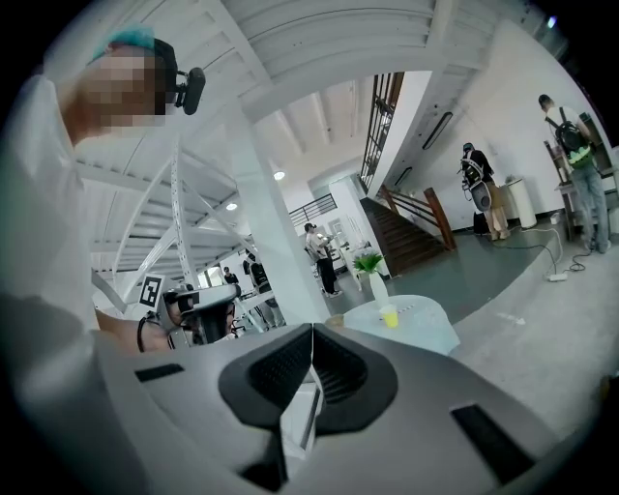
What distance separates point (371,159) from the camera, in centimeters? Format: JSON
Answer:
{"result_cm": 435}
Report the depth value at point (437,220). Use centimeters. Format: JSON
Answer:
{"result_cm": 228}
For this image, is the cup at (389,316) less than 33 centimeters away from the camera? Format: JSON
Answer:
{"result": false}
Need to know the nearer one: point (314,158) or point (407,171). Format: JSON
Answer:
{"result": "point (407,171)"}
Point (316,311) and the cup at (389,316): distance, in centimeters? Format: JSON
Answer:
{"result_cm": 38}
I'd like to know the distance between point (407,171) and point (380,130). Use centimeters. Format: JSON
Answer:
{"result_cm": 149}
Which is farther away in this picture, point (316,311) or point (380,130)? Format: JSON
Answer:
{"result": "point (380,130)"}
Distance from camera to point (316,203): does it exceed 300 centimeters? Format: JSON
Answer:
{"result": true}
